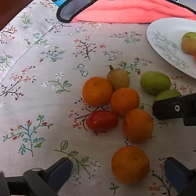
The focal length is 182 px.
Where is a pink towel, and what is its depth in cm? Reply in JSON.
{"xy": [137, 9], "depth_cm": 31.2}
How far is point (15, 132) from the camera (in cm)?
17.5
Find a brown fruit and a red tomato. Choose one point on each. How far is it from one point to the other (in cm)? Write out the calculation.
Brown fruit: at (118, 79), depth: about 19.9 cm
Red tomato: at (102, 120), depth: about 17.3 cm
Offset in the image plane: about 4.8 cm
Depth offset = 19.9 - 17.3 = 2.6 cm
Straight-line distance = sqrt(offset in the image plane^2 + depth offset^2) = sqrt(4.8^2 + 2.6^2) = 5.5 cm
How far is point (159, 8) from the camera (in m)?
0.318
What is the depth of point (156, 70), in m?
0.237
